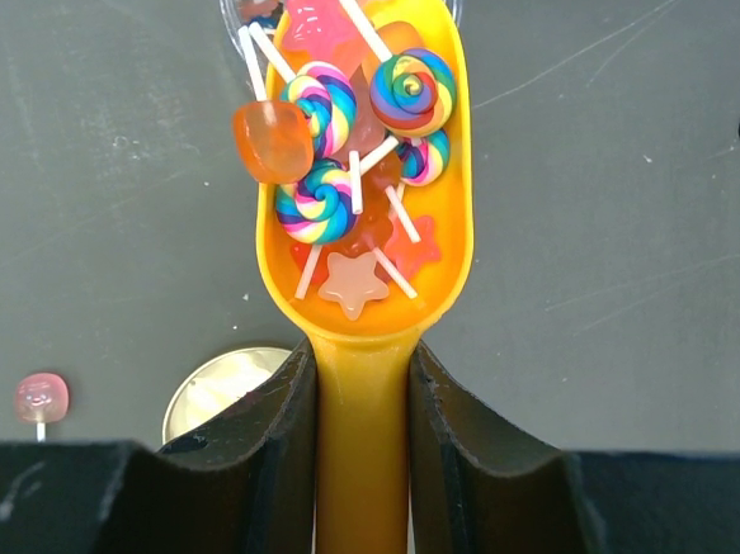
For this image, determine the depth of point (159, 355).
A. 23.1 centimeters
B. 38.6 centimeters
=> A. 23.1 centimeters
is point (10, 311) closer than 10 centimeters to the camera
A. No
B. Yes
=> A. No
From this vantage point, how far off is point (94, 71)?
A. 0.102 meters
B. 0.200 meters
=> B. 0.200 meters
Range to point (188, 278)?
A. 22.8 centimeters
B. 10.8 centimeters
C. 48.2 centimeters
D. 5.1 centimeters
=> A. 22.8 centimeters
